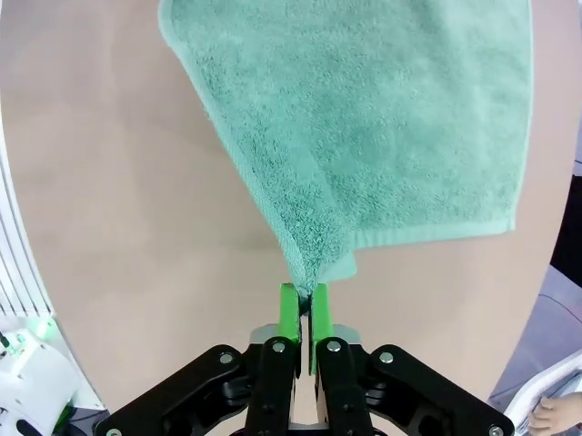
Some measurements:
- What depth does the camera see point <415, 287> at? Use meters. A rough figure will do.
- 0.32 m
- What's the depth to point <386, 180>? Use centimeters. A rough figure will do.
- 26 cm
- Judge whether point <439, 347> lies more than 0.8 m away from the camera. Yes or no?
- No
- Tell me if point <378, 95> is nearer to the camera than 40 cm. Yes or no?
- Yes
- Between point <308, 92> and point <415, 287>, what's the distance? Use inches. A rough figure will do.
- 8 in
